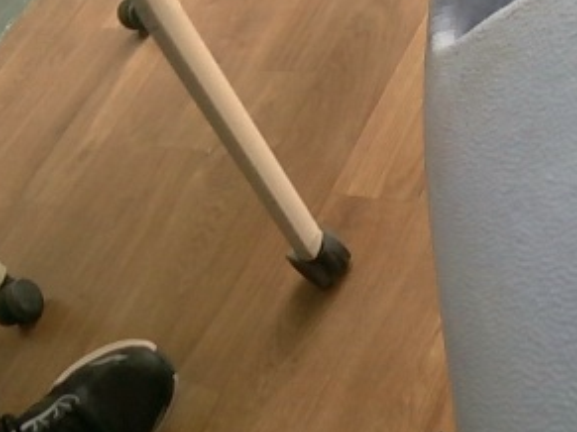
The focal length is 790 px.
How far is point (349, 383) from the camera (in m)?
0.676
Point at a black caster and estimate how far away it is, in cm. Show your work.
Position in the image: (326, 270)
Endpoints: (304, 276), (339, 241)
Span in pixels = sqrt((339 - 304)**2 + (276 - 241)**2) = 49 px
True span ~ 4.4 cm
Distance from the camera = focal length * true span / span in pixels = 790 * 4.4 / 49 = 70.9 cm
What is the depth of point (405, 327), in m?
0.680
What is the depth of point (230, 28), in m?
1.110
